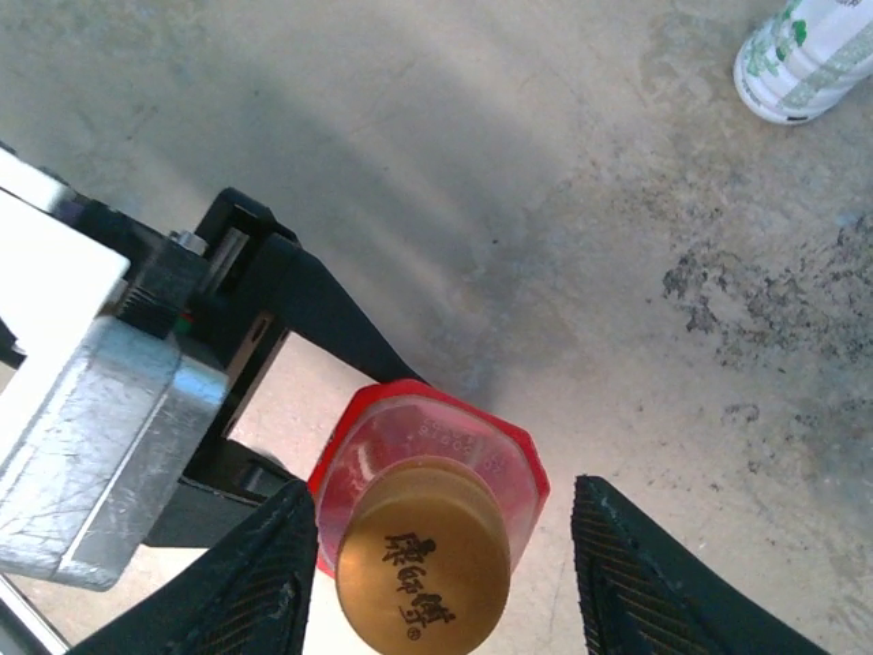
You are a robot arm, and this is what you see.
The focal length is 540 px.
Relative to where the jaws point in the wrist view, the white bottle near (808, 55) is 7 cm up.
